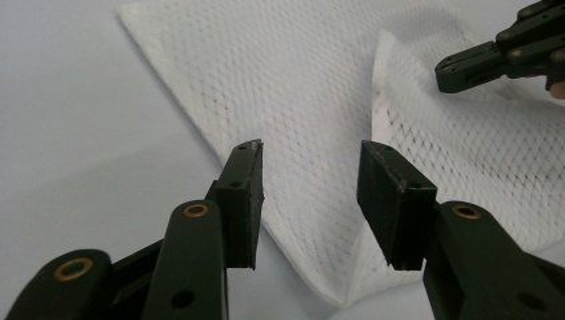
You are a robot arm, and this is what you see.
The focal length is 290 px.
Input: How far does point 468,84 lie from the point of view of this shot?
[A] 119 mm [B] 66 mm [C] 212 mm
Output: C
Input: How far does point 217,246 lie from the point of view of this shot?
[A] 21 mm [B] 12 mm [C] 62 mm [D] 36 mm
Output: C
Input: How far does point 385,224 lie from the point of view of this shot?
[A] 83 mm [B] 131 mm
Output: A
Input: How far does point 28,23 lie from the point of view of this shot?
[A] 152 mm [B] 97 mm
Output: A
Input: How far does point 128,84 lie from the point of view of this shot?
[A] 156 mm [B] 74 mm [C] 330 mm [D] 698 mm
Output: A
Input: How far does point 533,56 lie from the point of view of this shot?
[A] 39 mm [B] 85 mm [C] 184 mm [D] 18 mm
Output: C
